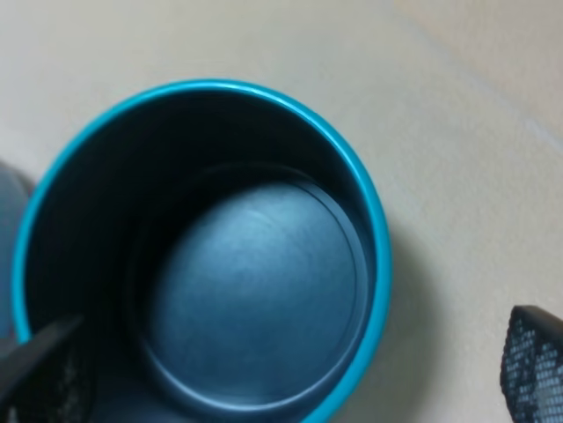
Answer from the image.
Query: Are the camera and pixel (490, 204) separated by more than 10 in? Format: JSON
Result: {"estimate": false}
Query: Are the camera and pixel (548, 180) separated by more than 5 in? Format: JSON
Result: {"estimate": true}
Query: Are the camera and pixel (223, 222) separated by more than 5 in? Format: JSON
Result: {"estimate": true}
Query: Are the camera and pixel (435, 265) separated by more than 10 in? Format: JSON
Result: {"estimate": false}
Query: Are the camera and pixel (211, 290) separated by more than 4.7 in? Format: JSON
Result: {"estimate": true}
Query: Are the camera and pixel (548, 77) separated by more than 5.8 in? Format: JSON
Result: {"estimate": true}
